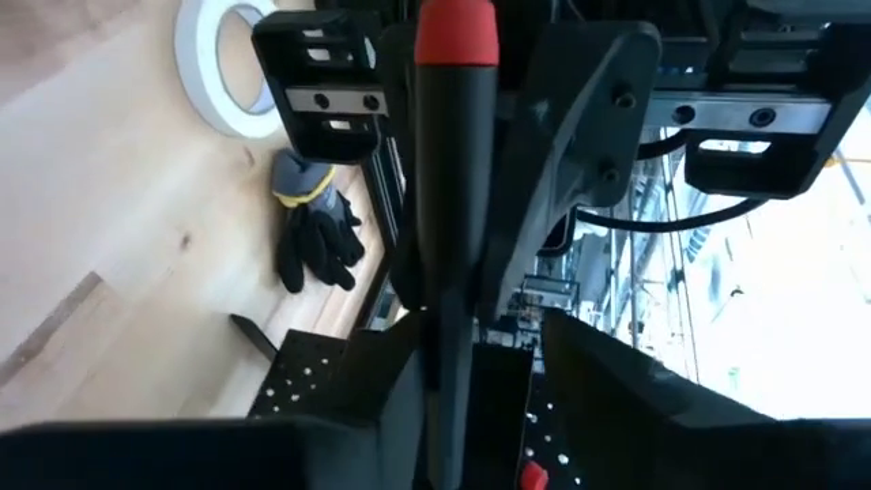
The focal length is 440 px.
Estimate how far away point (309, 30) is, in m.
0.146
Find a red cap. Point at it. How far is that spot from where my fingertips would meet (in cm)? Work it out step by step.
Where the fingertips would meet: pixel (479, 322), depth ≈ 10.9 cm
Red cap: pixel (455, 31), depth ≈ 7.0 cm
Forward = object depth - fingertip depth = 7.0 - 10.9 = -3.9 cm
Right of the fingertips ≈ -0.8 cm
Down from the fingertips ≈ -5.3 cm
Distance = √(forward² + right² + down²) = √((-3.9)² + (-0.8)² + (-5.3)²) = 6.6 cm
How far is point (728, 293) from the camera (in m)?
3.224
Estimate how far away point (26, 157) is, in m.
0.216
